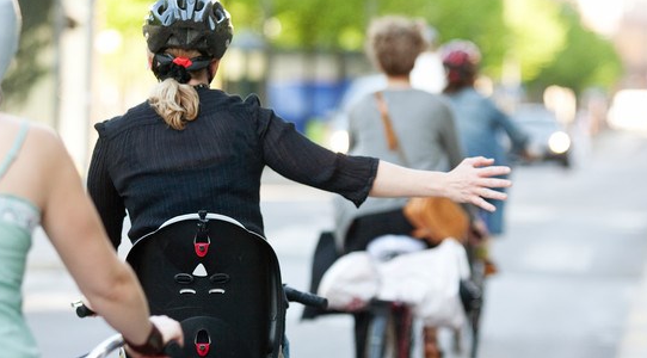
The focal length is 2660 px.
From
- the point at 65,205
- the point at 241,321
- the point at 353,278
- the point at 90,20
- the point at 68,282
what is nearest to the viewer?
the point at 65,205

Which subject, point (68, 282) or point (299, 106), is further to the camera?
point (299, 106)

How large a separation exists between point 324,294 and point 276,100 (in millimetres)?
57999

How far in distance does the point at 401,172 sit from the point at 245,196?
0.37 meters

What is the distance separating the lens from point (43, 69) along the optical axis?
5316cm

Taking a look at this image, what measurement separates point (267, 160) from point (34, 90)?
47.0 m

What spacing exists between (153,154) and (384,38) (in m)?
5.05

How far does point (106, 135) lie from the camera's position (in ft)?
20.6

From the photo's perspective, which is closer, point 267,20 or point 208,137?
point 208,137

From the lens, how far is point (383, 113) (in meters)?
11.0

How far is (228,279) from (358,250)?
5.04 m

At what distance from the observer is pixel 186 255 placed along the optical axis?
5863 millimetres

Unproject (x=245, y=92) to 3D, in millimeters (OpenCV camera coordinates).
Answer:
(-1950, -2158, 66231)

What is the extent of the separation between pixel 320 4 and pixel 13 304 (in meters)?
72.0

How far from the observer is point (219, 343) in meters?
5.91

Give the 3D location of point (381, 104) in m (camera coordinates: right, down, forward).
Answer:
(0.24, -0.31, 11.01)

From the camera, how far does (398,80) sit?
36.8 ft

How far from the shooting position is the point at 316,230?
3096 cm

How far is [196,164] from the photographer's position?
6.09 m

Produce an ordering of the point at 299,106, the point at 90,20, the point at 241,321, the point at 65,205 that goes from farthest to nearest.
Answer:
the point at 299,106
the point at 90,20
the point at 241,321
the point at 65,205

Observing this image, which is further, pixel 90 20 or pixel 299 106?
pixel 299 106

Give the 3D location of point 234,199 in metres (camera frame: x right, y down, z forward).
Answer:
(-0.21, 0.05, 6.13)

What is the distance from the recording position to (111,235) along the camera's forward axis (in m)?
6.59
